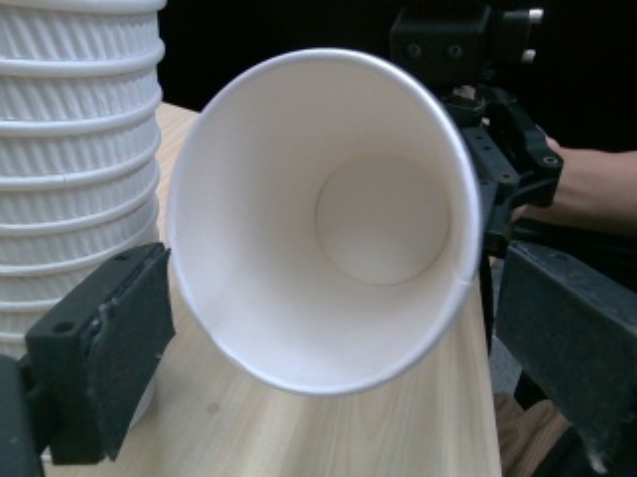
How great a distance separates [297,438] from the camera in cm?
21.5

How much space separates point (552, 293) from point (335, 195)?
10.0cm

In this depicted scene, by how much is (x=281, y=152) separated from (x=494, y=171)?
0.089m

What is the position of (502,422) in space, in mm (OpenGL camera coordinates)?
(131, -132, -317)

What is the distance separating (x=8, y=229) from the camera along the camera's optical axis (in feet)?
0.375

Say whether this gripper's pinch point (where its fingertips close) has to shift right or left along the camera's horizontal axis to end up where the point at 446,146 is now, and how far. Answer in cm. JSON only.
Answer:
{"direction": "right", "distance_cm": 2.3}

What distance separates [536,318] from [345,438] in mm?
174

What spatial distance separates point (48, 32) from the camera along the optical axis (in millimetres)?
96

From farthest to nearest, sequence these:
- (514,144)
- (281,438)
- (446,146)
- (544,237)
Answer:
(544,237), (281,438), (514,144), (446,146)

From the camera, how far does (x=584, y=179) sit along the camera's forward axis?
1.123 ft

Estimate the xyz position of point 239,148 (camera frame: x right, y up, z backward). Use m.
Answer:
(-0.022, 0.025, -0.120)

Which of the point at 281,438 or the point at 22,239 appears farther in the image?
the point at 281,438

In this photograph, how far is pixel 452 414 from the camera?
25.3 cm

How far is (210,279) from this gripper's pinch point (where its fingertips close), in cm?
3.5

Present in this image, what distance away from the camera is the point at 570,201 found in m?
0.349

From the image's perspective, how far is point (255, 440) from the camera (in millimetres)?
209

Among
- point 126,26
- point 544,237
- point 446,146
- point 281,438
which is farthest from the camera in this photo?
point 544,237

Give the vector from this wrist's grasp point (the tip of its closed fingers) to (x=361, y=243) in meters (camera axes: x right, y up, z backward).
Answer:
(0.013, 0.005, -0.054)

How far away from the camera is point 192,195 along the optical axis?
115 mm

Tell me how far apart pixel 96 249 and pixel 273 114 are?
0.233 ft

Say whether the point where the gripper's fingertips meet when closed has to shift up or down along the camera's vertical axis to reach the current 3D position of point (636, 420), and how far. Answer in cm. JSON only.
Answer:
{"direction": "down", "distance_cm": 1.7}

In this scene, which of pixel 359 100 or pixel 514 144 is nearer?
pixel 359 100

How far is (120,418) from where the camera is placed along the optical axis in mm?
72

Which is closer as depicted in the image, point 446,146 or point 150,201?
point 446,146

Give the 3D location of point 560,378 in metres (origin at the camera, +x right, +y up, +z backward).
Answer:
(0.038, -0.022, -0.071)
